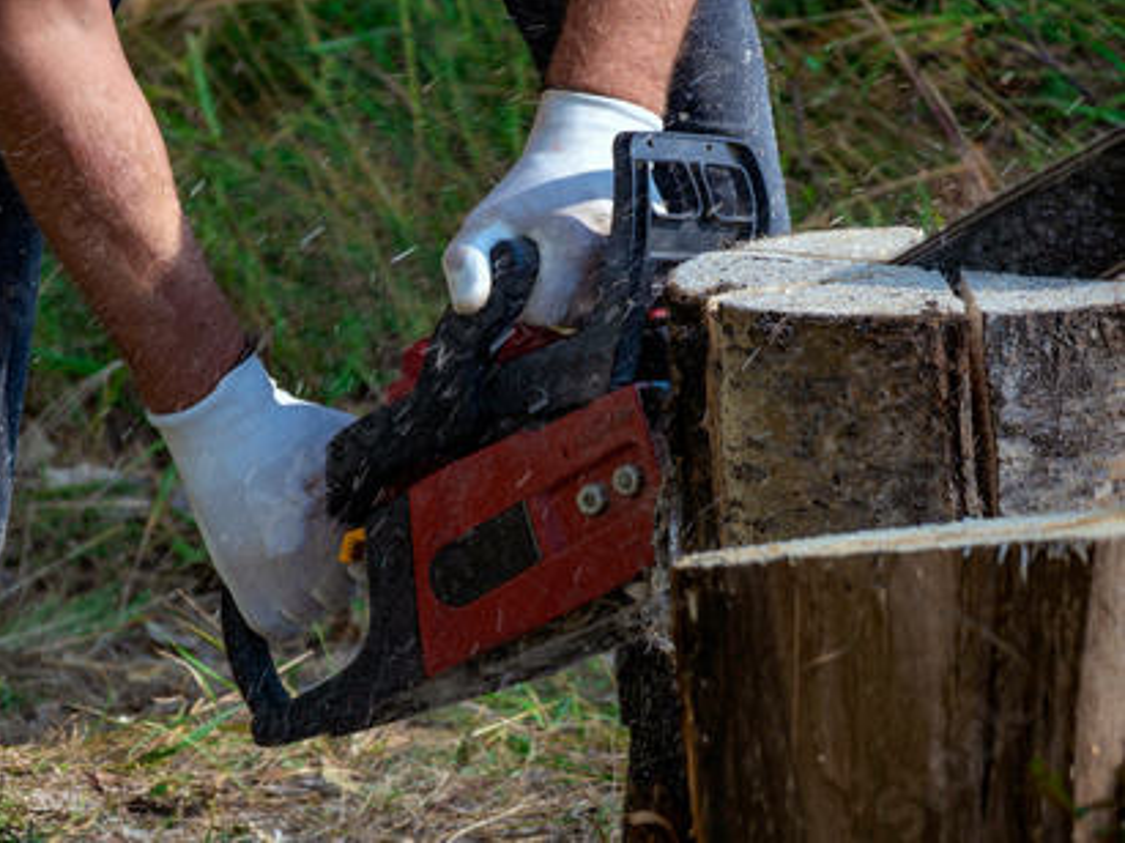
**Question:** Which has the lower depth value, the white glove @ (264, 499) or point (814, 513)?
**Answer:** point (814, 513)

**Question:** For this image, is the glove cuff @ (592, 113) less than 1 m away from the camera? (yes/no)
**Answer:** no

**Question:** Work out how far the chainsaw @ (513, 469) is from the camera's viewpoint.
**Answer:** 1.31 m

